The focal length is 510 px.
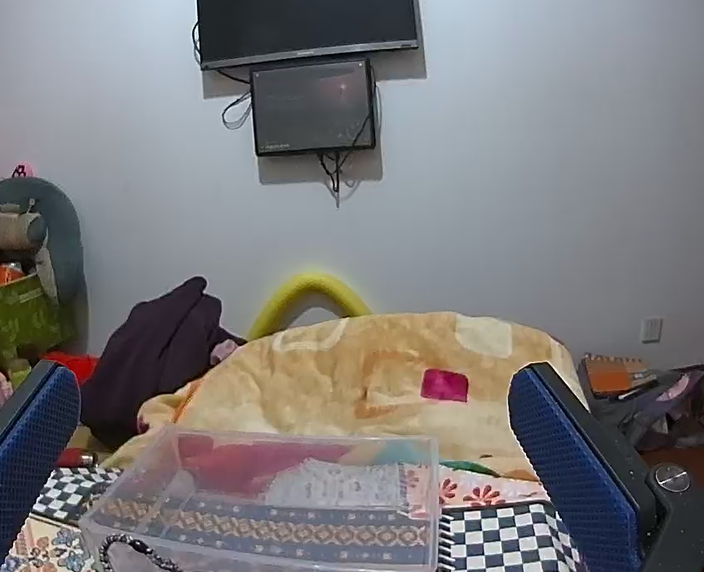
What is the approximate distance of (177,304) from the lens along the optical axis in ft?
3.799

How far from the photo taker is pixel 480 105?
157.5 cm

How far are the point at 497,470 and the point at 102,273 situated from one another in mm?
1706

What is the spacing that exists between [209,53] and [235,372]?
1113mm

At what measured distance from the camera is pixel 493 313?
175.2 centimetres

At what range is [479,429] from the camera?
0.765 metres

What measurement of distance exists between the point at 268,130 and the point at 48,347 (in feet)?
3.764

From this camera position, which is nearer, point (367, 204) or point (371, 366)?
point (371, 366)

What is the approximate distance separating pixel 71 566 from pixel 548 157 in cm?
167.8

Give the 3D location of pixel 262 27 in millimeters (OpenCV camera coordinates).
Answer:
(-278, -832, 1497)

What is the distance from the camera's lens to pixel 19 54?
1.641 metres

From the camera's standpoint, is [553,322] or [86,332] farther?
[86,332]

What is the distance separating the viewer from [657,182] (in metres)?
1.582

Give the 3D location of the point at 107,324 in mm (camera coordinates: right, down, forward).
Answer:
(-968, 173, 1893)

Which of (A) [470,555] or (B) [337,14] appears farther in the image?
(B) [337,14]

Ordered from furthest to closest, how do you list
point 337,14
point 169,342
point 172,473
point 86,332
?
point 86,332 → point 337,14 → point 169,342 → point 172,473

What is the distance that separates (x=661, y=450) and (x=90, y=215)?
2.194 m

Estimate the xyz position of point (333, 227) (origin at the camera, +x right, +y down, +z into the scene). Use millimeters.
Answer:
(-61, -197, 1724)

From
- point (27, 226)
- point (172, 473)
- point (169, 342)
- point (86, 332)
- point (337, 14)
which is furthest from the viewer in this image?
point (86, 332)

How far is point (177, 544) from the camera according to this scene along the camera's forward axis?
31.0 cm

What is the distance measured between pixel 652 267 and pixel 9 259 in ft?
7.938

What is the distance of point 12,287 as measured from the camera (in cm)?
149.3

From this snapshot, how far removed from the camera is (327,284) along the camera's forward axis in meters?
1.748
